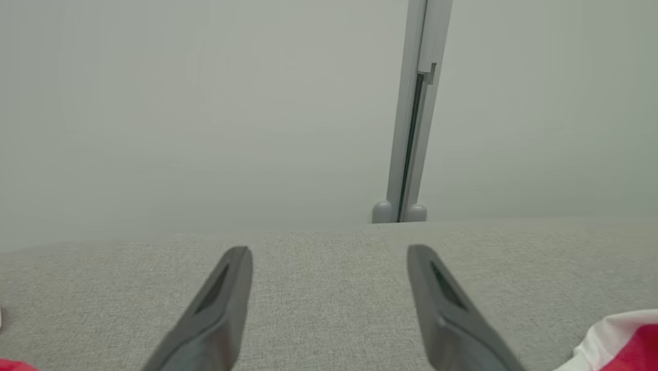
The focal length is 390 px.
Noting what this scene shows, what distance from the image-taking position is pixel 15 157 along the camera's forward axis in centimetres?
68.4

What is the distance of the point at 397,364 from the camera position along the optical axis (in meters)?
0.258

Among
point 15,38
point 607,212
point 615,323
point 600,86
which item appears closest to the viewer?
point 615,323

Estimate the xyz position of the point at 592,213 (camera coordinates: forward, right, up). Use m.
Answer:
(0.834, 0.575, -0.060)

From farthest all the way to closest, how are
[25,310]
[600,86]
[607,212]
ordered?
[607,212] > [600,86] > [25,310]

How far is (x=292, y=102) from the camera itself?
0.700 meters

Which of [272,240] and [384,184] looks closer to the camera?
[272,240]

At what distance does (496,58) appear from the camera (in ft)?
2.259

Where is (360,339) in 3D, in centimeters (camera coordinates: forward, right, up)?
(28.1, 2.3, -11.4)

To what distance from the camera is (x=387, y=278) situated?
353 millimetres

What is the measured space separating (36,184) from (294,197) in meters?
0.463

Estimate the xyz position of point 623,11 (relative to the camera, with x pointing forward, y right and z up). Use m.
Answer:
(0.672, 0.499, 0.296)

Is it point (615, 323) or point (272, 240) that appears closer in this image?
point (615, 323)

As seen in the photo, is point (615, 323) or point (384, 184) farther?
point (384, 184)

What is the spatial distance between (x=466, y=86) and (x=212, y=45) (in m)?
0.430

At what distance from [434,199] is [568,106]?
300 millimetres

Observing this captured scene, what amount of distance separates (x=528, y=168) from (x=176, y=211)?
2.292 feet

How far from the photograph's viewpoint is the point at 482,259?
1.263 feet

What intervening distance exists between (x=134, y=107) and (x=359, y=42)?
386 mm

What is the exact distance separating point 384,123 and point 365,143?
1.97 inches

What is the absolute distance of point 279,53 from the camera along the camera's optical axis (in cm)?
66.4

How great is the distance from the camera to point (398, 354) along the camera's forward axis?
0.267 meters

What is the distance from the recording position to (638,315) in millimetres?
253
